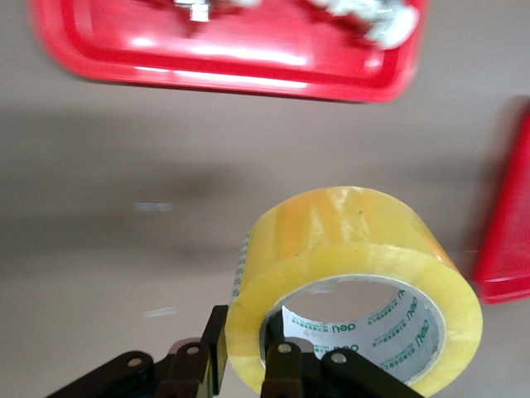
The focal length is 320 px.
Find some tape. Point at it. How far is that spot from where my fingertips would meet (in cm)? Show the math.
Where the fingertips would meet: pixel (247, 324), depth: about 16.4 cm
Tape: pixel (339, 234), depth: about 11.8 cm
Ahead = object depth - fingertip depth = 11.8 - 16.4 = -4.6 cm
Right of the fingertips: about 3.7 cm
Down from the fingertips: about -5.1 cm
Distance = sqrt(ahead^2 + right^2 + down^2) = sqrt((-4.6)^2 + 3.7^2 + (-5.1)^2) = 7.8 cm
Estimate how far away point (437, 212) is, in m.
0.47
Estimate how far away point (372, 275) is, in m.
0.12
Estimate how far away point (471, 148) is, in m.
0.45
